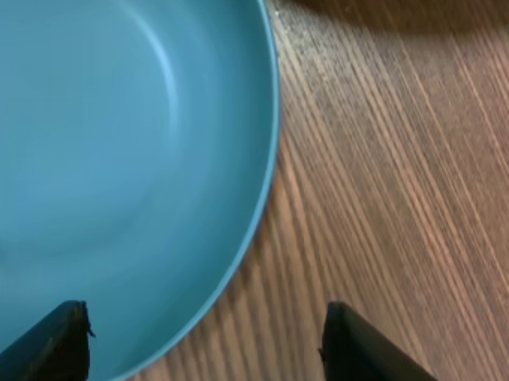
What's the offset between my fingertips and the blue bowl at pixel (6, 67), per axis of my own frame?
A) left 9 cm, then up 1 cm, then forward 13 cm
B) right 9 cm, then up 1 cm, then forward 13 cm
A
